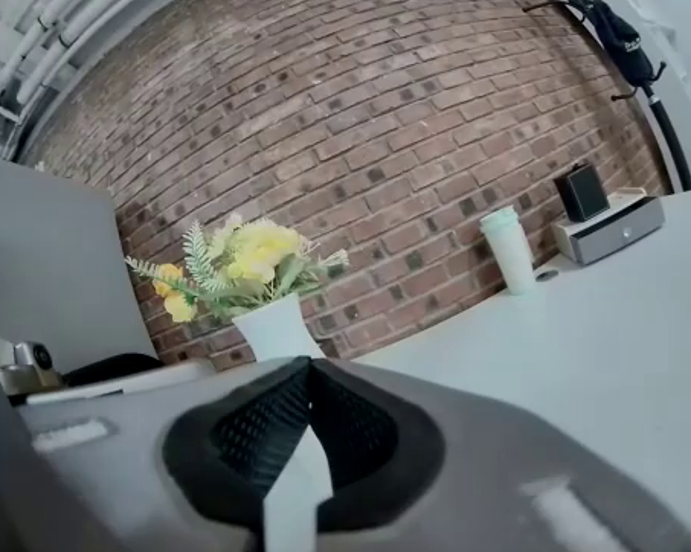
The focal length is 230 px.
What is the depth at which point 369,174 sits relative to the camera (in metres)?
0.567

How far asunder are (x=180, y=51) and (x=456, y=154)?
1099 millimetres

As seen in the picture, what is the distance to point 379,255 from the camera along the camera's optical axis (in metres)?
0.586

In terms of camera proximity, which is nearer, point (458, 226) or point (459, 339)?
point (459, 339)

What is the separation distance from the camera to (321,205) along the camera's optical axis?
574mm

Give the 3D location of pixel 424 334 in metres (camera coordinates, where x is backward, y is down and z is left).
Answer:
(-0.570, 0.146, -0.197)

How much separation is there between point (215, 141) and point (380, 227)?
0.555 meters

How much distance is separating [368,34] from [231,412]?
94.9 cm

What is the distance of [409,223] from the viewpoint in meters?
0.580

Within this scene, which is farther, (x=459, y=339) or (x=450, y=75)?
(x=450, y=75)

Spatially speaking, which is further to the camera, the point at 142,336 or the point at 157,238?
the point at 157,238

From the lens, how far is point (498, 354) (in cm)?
37.0

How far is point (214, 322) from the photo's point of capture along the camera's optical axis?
602mm

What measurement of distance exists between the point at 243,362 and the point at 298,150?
24.53 inches

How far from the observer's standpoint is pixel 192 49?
509 millimetres

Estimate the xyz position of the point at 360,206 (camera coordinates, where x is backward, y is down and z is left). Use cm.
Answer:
(-57.5, -17.6, -4.2)

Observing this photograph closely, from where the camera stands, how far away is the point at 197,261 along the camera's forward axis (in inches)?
8.54

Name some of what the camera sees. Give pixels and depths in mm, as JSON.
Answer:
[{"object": "flowers", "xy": [243, 259], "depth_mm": 229}]
